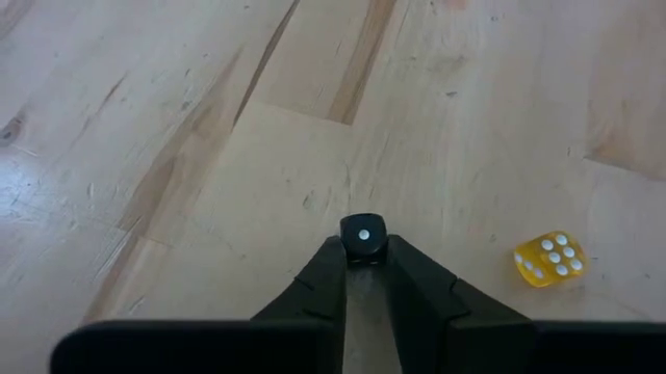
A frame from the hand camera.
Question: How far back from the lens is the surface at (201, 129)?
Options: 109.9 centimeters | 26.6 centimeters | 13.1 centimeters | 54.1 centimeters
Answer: 13.1 centimeters

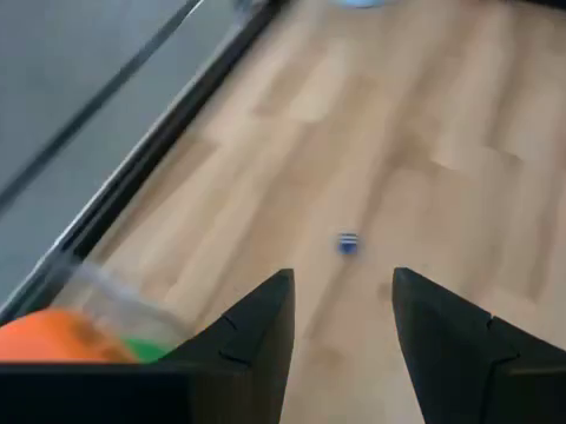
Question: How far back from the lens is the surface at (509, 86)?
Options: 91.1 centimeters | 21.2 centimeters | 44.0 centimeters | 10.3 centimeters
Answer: 44.0 centimeters

